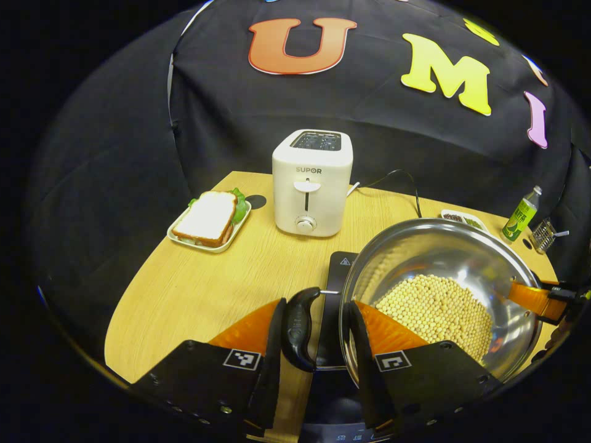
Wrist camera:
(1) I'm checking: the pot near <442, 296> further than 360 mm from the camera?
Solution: No.
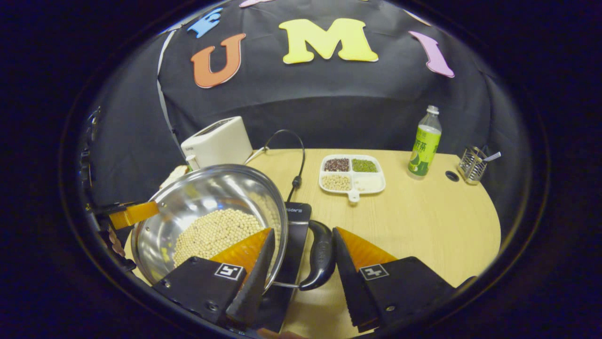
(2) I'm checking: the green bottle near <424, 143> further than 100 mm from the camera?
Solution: Yes.
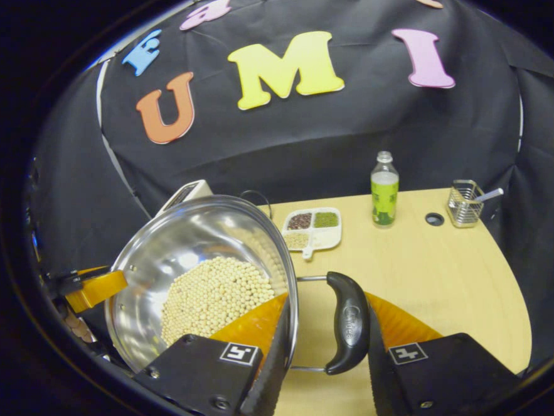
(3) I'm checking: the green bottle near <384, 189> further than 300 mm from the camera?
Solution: Yes.
